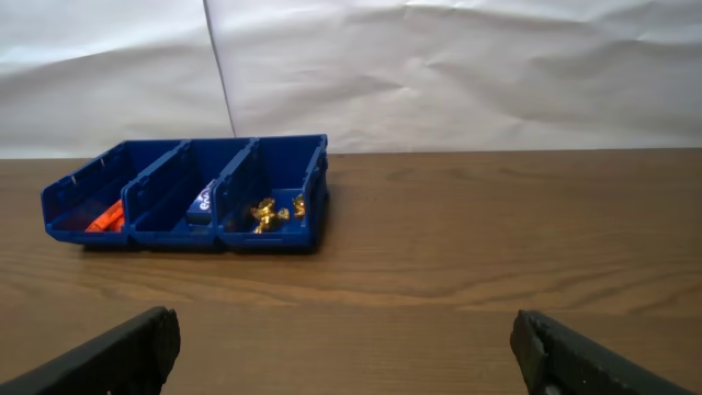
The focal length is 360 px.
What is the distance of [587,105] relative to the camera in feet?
1.78

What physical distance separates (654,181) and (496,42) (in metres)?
0.28

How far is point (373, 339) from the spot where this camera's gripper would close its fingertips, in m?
0.21

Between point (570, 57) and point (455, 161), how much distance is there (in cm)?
21.5

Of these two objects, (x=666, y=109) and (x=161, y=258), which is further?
(x=666, y=109)

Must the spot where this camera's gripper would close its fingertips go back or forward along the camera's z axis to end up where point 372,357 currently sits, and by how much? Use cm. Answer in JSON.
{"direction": "forward", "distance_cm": 17.7}

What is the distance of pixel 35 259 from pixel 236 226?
246 mm

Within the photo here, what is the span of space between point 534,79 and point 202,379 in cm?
56.2

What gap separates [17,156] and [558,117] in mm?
987

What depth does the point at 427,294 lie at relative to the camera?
329 mm

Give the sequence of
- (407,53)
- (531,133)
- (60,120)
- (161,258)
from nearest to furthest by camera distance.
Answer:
(161,258), (407,53), (531,133), (60,120)

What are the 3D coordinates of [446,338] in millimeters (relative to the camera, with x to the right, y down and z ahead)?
(78, 110, 286)

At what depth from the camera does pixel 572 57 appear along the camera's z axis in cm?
51.0

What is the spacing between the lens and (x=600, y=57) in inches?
19.92

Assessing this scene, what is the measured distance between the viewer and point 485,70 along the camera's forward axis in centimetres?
53.0

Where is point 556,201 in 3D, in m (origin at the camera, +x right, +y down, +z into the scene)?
(0.260, 0.000, 0.448)

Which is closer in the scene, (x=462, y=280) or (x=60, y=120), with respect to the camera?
(x=462, y=280)

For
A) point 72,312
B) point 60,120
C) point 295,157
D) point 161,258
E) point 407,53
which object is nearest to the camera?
point 72,312

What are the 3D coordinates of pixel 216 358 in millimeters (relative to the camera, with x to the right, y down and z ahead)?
(-106, 125, 285)

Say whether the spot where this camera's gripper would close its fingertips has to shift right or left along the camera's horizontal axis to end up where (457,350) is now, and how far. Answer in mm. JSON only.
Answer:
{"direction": "right", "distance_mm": 84}

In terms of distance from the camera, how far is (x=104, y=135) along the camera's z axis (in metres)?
0.64

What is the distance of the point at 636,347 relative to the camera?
26.7 centimetres

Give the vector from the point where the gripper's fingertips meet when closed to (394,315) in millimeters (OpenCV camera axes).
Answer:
(39, 68, 211)

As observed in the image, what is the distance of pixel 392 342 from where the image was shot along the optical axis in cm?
28.6

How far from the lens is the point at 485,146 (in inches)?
23.25

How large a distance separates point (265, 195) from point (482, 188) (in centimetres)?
29.4

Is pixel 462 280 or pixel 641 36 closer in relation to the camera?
pixel 462 280
